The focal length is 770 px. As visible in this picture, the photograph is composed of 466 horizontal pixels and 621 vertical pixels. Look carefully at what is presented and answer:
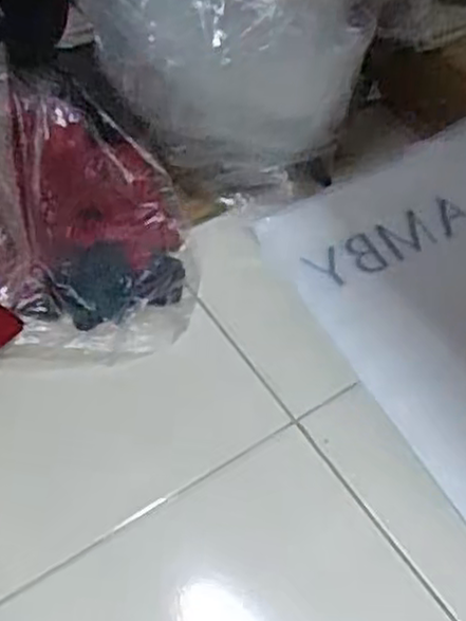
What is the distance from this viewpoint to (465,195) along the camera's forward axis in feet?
2.495

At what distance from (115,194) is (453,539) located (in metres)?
0.408

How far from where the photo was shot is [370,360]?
2.204 feet

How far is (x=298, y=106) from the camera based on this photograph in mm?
671

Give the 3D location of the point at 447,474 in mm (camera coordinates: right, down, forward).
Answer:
(174, 134, 626)

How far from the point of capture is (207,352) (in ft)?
2.125

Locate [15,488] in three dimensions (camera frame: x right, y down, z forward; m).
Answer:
(-0.184, 0.150, 0.633)

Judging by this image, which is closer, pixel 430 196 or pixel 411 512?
pixel 411 512

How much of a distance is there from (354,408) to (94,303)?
0.239 m

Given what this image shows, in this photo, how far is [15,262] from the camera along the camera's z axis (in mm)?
626

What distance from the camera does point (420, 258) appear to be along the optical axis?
2.413 feet

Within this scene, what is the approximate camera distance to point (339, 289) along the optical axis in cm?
70.8

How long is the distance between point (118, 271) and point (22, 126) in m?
0.140

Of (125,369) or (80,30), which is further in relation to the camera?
(80,30)

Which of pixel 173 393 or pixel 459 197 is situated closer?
pixel 173 393

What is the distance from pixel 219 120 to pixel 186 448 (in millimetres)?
284

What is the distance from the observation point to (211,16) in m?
0.585

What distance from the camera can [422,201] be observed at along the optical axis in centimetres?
75.4

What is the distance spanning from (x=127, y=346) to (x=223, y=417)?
99mm

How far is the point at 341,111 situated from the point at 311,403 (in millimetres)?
265

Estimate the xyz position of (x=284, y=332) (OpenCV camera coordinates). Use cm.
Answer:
(4.5, 2.1, 68.7)
